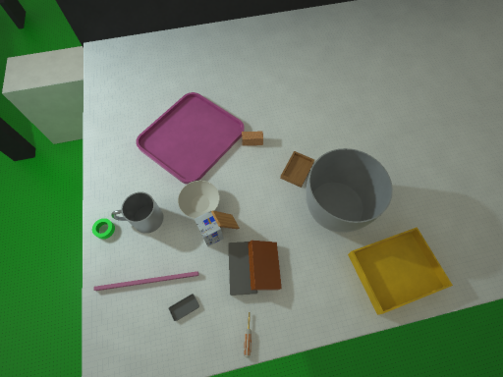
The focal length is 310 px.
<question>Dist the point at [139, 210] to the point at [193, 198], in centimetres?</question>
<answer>approx. 14.8 centimeters</answer>
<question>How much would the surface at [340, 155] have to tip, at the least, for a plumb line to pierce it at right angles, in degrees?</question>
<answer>approx. 88 deg</answer>
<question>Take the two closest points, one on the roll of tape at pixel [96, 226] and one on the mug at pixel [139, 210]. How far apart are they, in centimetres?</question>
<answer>approx. 2.1 centimeters</answer>
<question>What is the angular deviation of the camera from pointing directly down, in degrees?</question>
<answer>approx. 26 deg</answer>
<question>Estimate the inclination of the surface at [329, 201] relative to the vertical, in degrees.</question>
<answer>approx. 90 deg</answer>
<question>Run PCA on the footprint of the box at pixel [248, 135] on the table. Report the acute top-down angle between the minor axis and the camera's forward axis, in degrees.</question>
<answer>approx. 2 deg</answer>
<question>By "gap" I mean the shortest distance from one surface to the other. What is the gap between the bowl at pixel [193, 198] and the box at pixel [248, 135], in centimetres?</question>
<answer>approx. 16.5 centimeters</answer>
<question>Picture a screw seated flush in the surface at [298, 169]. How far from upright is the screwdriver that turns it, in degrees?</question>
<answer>approx. 0 deg</answer>
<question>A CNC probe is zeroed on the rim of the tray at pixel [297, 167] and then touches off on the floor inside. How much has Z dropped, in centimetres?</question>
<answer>approx. 1.0 centimeters</answer>
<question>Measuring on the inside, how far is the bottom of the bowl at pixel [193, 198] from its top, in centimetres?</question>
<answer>approx. 3.2 centimeters</answer>
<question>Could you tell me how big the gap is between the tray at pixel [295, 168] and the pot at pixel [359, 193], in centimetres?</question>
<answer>approx. 2.8 centimeters</answer>
